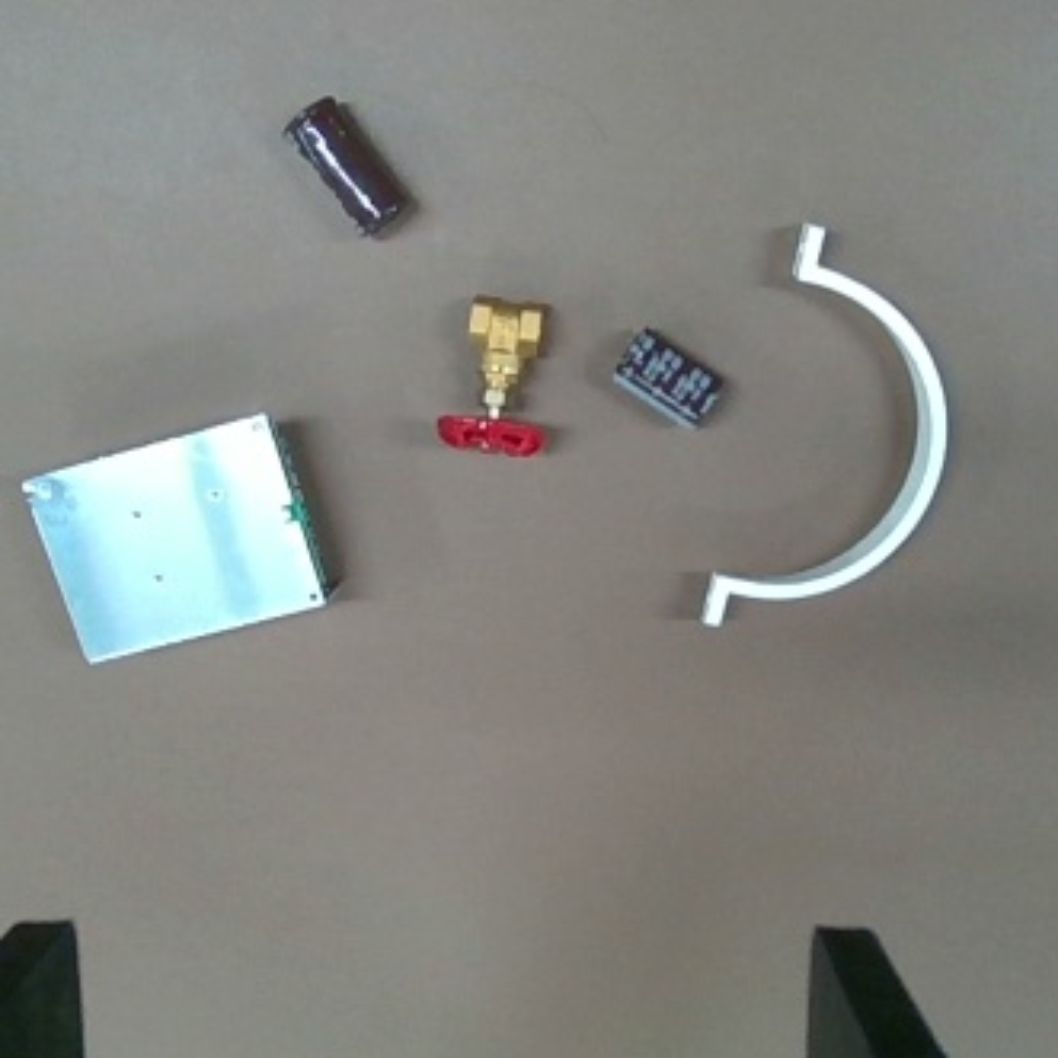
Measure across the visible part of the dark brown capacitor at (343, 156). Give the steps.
Actual size ≈ 6.5 cm
Endpoints: (306, 108), (394, 222)
Size in the image = √((394 - 306)² + (222 - 108)²) = 144 px
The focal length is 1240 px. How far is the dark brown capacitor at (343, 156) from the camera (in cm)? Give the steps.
Depth = focal length × actual size / size in the image = 1240 × 6.5 / 144 = 56.0 cm
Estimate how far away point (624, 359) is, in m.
0.589
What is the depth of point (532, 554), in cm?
63.7
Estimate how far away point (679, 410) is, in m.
0.590
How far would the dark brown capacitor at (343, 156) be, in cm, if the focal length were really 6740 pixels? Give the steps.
Depth = focal length × actual size / size in the image = 6740 × 6.5 / 144 = 304.2 cm
